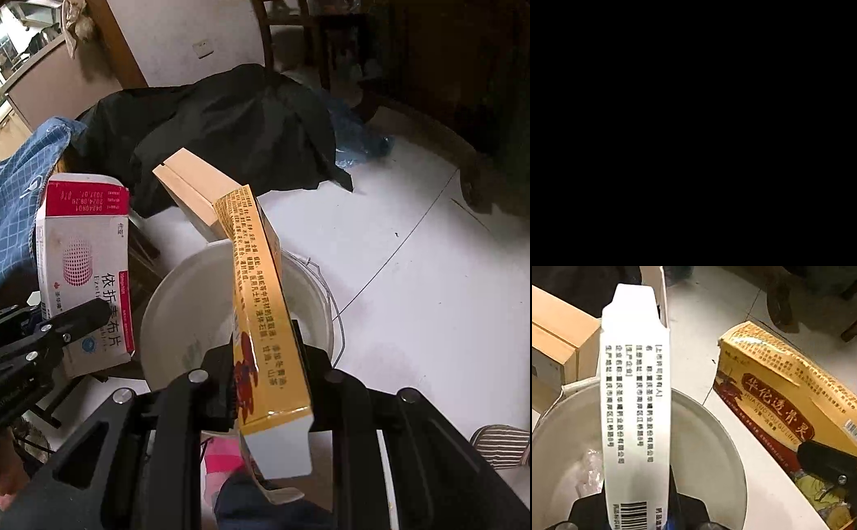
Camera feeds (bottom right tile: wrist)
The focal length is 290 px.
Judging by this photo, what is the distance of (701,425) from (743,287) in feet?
2.413

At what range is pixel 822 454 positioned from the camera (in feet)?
0.486

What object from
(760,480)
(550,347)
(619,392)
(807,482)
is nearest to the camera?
(619,392)

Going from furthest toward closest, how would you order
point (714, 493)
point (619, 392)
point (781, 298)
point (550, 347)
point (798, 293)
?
1. point (798, 293)
2. point (781, 298)
3. point (714, 493)
4. point (550, 347)
5. point (619, 392)

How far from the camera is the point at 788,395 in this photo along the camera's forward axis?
0.167 m

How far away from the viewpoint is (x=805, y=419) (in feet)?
0.526

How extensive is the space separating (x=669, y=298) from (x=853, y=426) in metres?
0.719

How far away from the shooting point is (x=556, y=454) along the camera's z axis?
1.095 ft

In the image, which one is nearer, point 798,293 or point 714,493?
point 714,493

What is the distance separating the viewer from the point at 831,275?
3.350 feet

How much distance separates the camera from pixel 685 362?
2.253ft

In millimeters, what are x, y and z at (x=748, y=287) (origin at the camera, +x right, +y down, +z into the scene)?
(196, -373, 945)

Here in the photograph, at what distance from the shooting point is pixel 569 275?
0.559 meters

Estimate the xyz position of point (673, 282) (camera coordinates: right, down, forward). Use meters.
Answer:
(-0.053, -0.337, 0.814)

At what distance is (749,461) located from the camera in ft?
2.044

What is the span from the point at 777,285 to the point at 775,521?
64.5 cm

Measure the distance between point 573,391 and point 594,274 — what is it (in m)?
0.406

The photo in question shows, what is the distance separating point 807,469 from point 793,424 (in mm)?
28

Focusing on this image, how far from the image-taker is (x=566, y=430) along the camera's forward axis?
1.074ft

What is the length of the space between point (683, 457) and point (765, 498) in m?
0.301

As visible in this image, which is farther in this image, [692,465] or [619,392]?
[692,465]

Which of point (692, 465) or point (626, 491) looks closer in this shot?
point (626, 491)

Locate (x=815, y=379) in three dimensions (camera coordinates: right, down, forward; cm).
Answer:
(6.9, -1.0, 15.5)
